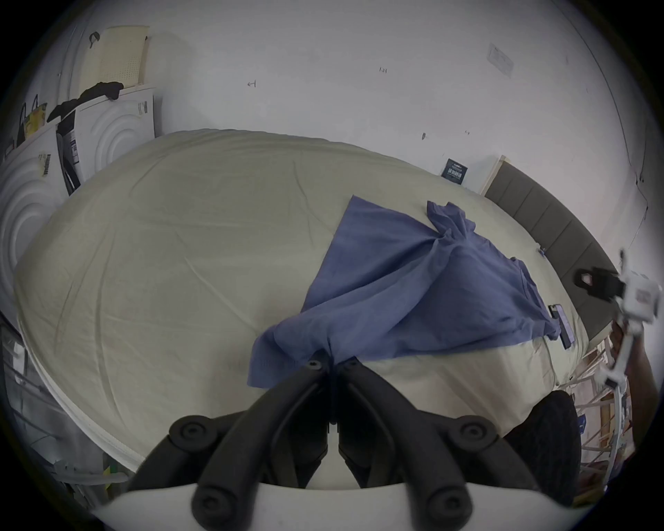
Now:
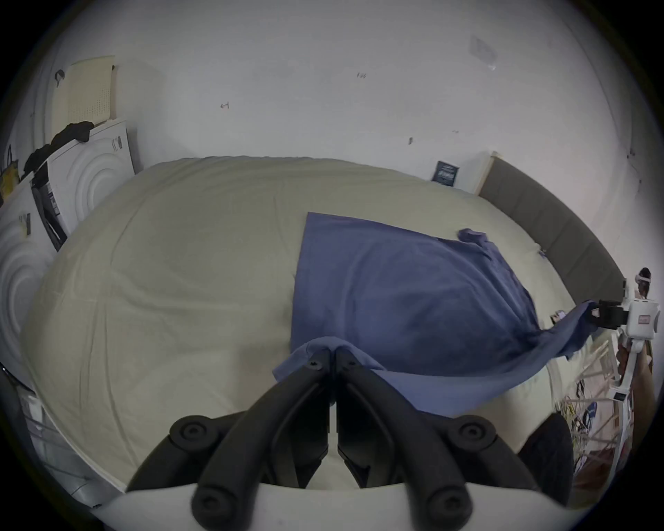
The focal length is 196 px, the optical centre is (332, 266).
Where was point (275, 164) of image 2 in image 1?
[293, 139]
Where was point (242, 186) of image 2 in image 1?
[262, 150]
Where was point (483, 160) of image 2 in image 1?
[492, 164]
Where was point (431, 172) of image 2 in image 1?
[441, 169]
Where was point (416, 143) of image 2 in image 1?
[428, 139]
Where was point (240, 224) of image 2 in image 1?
[260, 173]
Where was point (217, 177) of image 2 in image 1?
[238, 143]
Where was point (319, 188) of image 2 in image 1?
[334, 160]
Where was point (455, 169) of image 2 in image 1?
[464, 169]
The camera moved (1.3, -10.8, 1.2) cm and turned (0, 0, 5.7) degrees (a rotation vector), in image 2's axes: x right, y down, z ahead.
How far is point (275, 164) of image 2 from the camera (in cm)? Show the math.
In image 1: (293, 139)
Lens distortion: too large to triangulate
Depth by eye ≈ 71.0 cm
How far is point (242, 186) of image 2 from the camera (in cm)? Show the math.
In image 1: (262, 150)
Lens distortion: too large to triangulate
Depth by eye ≈ 53.0 cm
